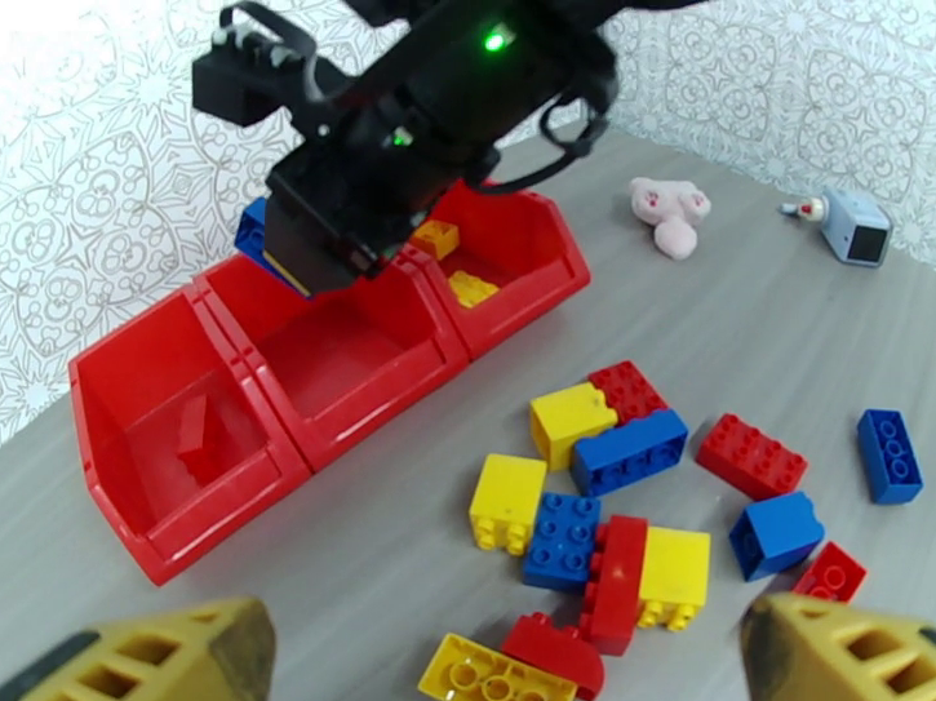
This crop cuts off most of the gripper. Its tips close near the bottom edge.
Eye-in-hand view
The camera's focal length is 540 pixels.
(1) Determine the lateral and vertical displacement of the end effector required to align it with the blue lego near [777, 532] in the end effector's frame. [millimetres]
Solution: To center the blue lego near [777, 532] on the tool axis, the gripper moves 141 mm to the right and 94 mm down.
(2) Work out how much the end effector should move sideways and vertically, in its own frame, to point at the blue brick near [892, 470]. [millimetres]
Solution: To line the gripper up with the blue brick near [892, 470] in its own frame, it should move 245 mm to the right and 87 mm down.
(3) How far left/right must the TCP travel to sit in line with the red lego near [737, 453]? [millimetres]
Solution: 136 mm to the right or so.
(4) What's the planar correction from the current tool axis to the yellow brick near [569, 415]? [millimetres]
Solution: Go 40 mm to the right and 74 mm down.
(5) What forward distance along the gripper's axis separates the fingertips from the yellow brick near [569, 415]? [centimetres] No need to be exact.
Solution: I'd say 20 cm.
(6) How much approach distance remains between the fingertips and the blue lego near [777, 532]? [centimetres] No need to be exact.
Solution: It's 11 cm.
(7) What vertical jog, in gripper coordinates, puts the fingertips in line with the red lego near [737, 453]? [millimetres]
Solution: In the gripper's own frame, the vertical correction needed to align with the red lego near [737, 453] is 85 mm down.
